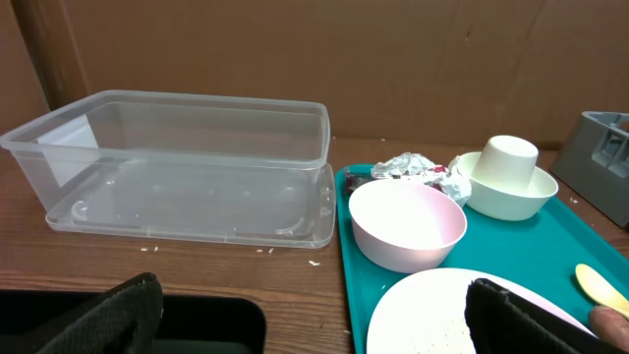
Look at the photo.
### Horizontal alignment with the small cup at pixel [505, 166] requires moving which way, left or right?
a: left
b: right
b

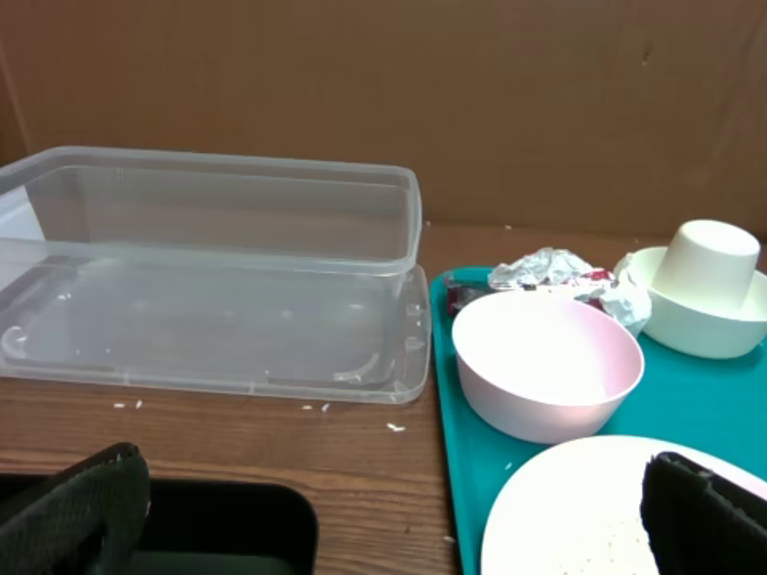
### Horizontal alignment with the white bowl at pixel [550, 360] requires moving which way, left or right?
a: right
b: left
a

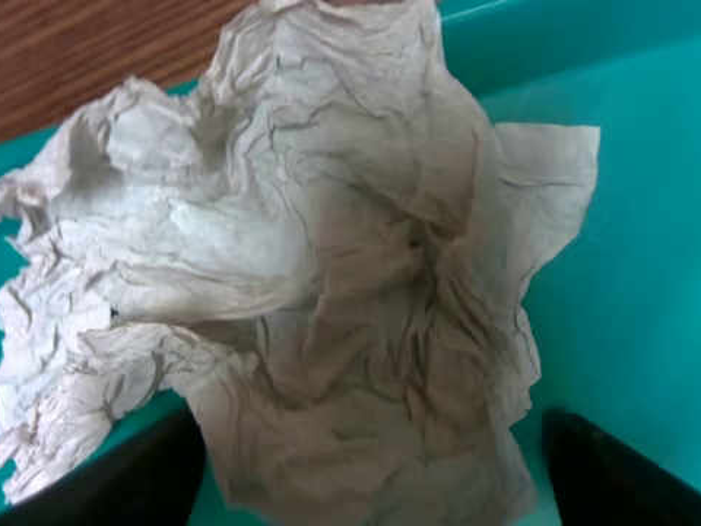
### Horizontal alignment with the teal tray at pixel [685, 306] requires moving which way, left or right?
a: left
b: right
b

